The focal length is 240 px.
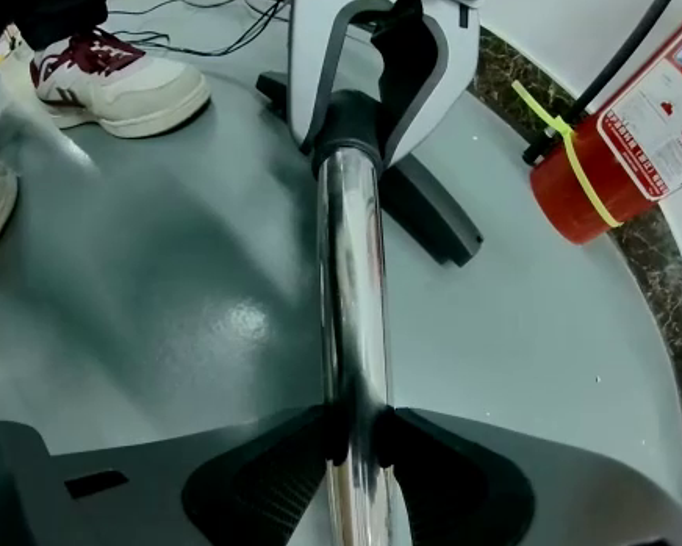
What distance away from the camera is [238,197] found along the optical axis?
0.19 metres

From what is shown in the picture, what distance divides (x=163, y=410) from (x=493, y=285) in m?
0.29

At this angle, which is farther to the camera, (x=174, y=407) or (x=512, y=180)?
(x=512, y=180)

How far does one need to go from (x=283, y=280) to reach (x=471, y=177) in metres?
0.23

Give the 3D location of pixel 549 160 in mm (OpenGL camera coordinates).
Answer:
(266, 154, -227)

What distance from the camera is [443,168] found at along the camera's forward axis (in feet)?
0.76

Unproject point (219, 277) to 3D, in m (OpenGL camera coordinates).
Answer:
(-0.089, -0.003, -0.165)

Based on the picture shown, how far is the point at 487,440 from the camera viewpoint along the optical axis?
5.3 centimetres

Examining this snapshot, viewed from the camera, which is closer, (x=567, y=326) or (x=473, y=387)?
(x=473, y=387)

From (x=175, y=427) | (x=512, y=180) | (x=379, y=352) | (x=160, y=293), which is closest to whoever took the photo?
(x=379, y=352)

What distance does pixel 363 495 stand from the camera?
75 millimetres

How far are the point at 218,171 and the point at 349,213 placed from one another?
0.506 feet

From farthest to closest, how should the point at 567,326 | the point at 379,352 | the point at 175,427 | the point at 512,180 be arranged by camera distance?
the point at 512,180
the point at 567,326
the point at 175,427
the point at 379,352

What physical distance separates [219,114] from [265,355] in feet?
0.81

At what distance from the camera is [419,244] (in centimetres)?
19.5

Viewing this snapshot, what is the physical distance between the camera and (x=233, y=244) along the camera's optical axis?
17.4cm

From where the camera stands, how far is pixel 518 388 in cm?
16.4

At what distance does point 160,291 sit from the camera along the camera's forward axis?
0.509 feet

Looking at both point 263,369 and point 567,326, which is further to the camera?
point 567,326

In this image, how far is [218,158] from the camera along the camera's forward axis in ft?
0.65

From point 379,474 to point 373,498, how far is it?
0.01 metres

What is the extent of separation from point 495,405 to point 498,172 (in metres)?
0.26

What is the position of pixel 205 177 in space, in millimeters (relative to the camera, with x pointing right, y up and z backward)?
(-120, 85, -190)
